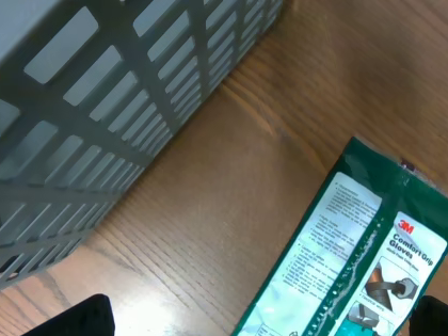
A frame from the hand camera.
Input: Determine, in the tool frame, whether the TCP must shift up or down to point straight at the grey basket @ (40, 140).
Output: Shift up.
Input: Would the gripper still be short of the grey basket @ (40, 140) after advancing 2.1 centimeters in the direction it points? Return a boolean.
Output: True
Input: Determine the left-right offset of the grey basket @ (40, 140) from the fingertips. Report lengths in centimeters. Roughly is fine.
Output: That's 8 centimeters to the left.
